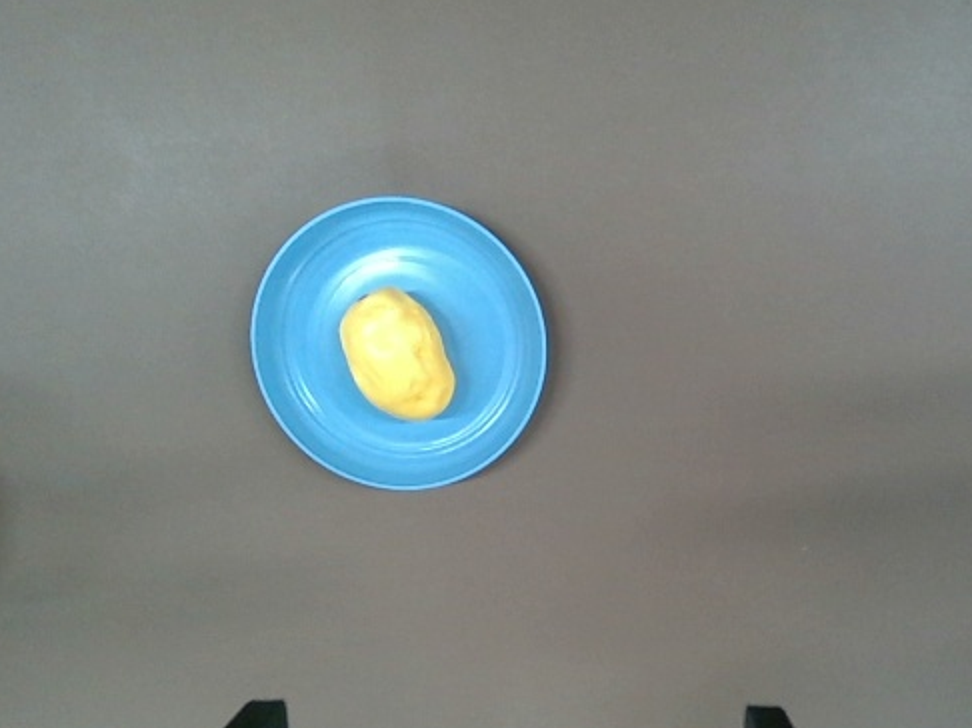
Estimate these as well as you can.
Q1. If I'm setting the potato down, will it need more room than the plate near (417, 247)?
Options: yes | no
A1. no

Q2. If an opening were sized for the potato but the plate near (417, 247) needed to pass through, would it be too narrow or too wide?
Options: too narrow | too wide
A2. too narrow

